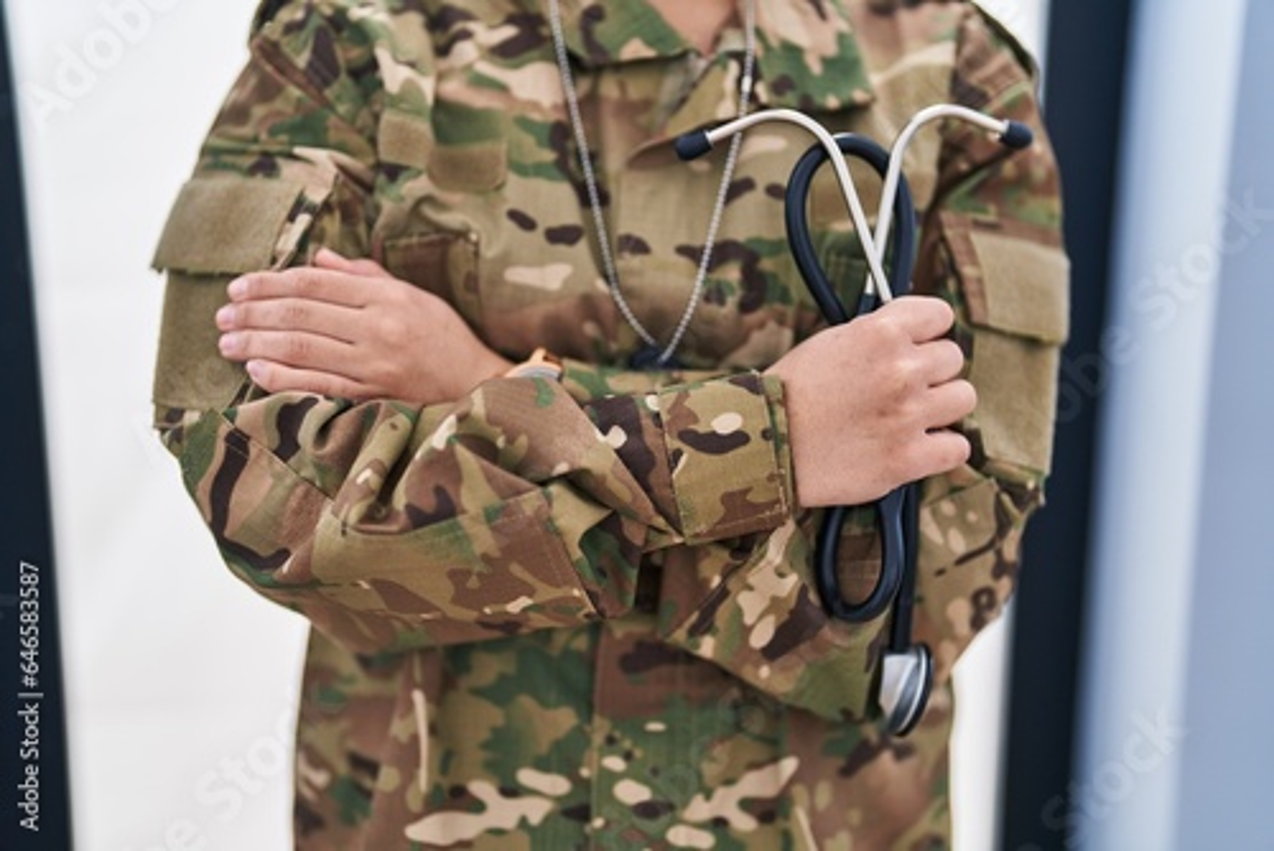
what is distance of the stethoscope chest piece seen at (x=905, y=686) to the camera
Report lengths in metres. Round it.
0.94 metres
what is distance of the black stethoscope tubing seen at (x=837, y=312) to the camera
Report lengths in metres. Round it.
0.90 metres
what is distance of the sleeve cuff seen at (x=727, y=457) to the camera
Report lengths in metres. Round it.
0.86 metres
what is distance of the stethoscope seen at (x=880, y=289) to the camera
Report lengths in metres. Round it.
0.89 metres
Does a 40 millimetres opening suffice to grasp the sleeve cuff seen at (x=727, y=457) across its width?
No
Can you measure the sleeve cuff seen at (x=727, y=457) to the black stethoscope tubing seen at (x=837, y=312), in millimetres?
104 millimetres
